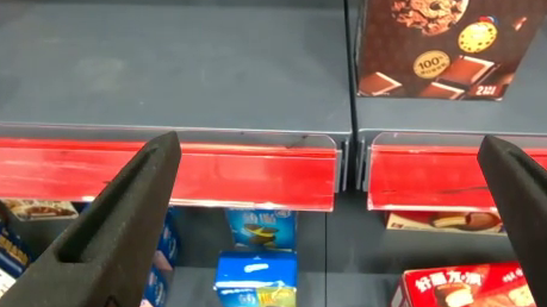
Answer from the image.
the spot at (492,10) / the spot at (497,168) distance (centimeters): 11.4
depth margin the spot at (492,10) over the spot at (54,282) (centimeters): 11.0
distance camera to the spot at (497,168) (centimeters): 10.8
